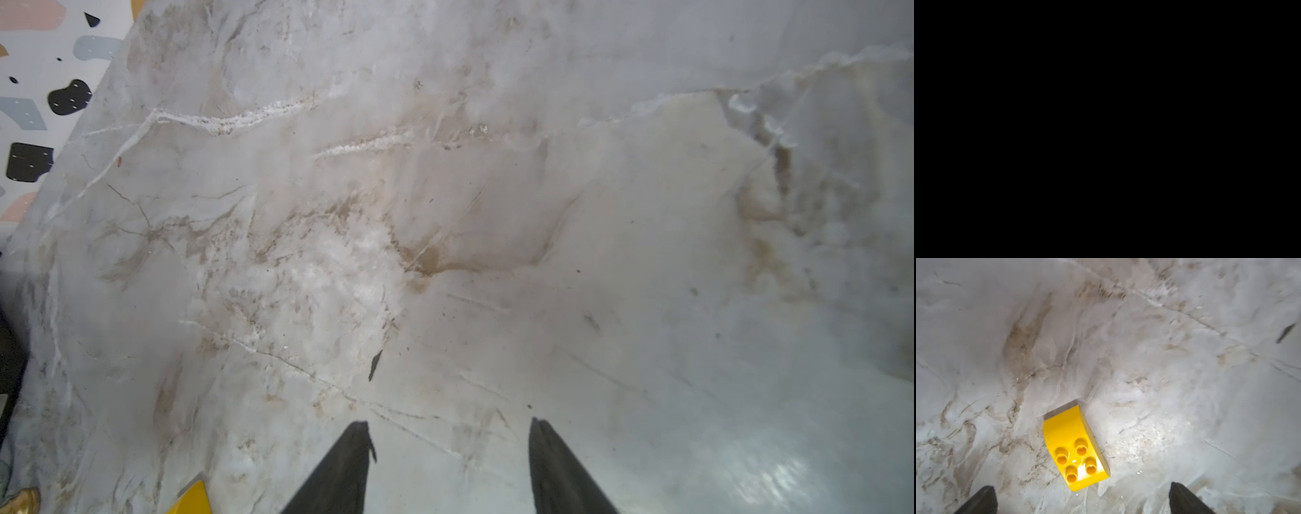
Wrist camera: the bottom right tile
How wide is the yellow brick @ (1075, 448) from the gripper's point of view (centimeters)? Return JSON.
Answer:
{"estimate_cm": 3.5}
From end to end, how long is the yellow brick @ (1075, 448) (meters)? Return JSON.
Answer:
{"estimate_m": 0.058}
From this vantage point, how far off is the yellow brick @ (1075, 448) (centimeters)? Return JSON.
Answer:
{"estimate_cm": 14.2}
